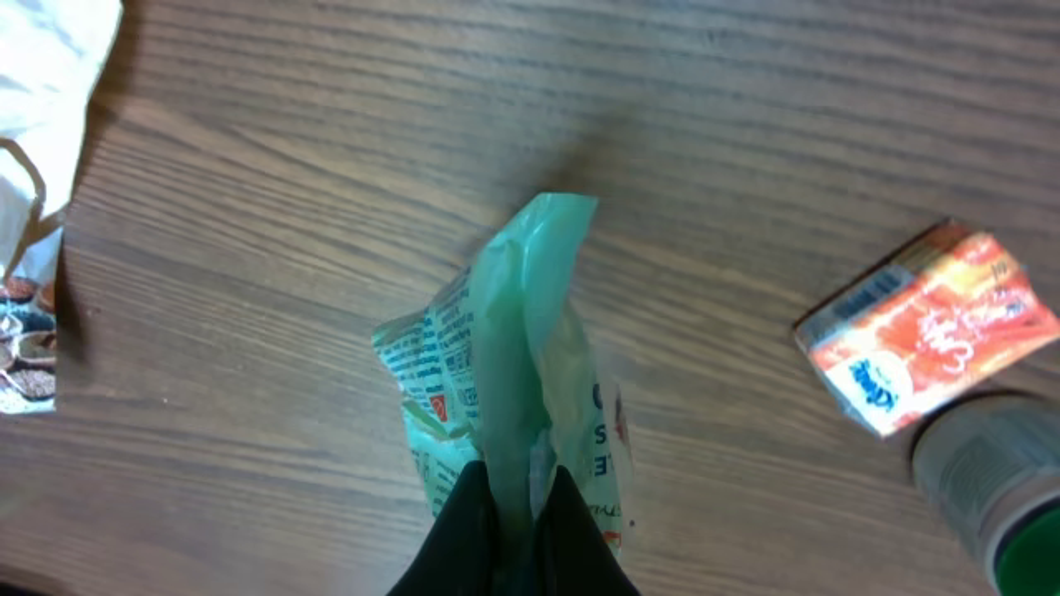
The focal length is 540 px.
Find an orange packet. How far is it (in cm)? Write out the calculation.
Position in the image: (939, 317)
Opposite edges: (882, 265), (964, 387)
Size in the image = √((964 - 882)² + (387 - 265)²) = 147 px
Physical size ≈ 5.5 cm
Distance from the camera = focal length × physical size / size in the image = 540 × 5.5 / 147 = 20.2 cm
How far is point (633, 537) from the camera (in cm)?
29.3
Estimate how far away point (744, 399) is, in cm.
25.1
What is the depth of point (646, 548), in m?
0.295
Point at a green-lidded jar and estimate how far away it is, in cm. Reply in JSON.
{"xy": [987, 447], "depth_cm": 21.4}
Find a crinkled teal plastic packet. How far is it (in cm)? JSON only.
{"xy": [487, 356], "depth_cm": 8.0}
